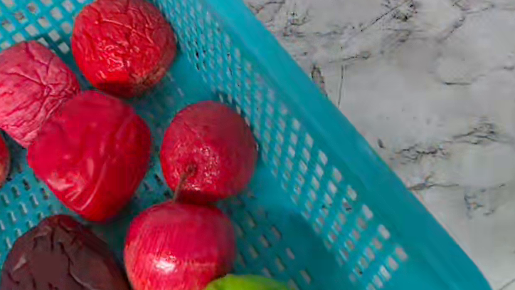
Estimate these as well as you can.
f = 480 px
Could you tell me the width of the dark red fruit near <121, 30>, in millimeters? Roughly is fine.
68mm.
what is distance of the dark red fruit near <121, 30> to the camera
(in millimeters) Roughly is fine.
334mm.
